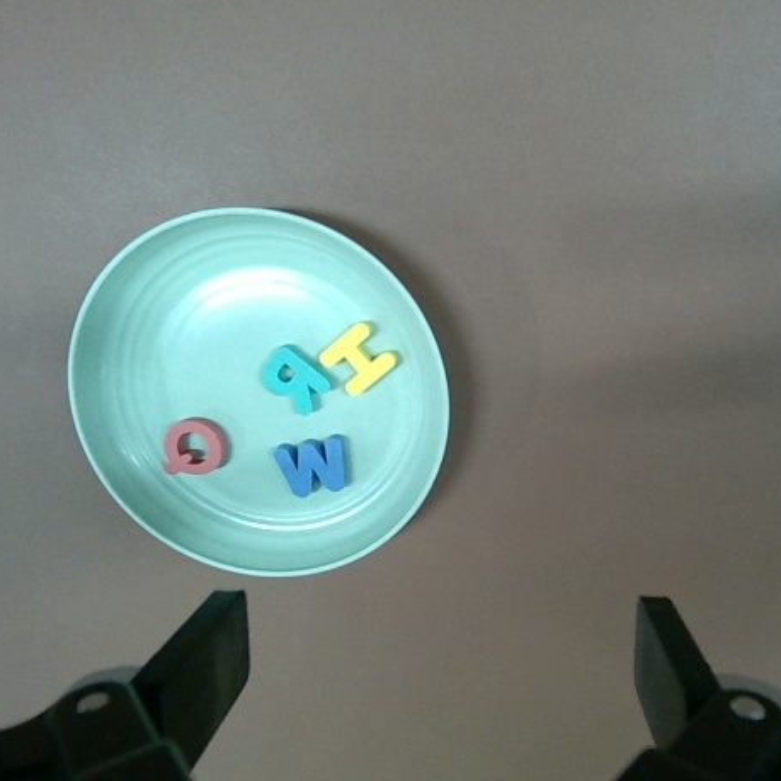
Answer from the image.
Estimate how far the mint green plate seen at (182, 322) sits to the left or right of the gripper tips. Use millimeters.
left: 152 mm

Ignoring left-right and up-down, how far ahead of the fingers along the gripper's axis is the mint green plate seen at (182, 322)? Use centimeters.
19.5 cm

